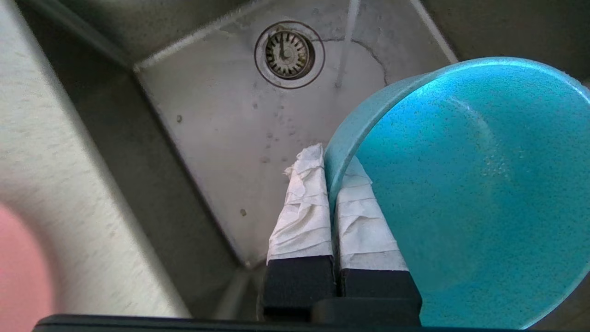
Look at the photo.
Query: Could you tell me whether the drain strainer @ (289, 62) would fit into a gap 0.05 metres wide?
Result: no
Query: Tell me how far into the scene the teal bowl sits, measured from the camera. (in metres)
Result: 0.175
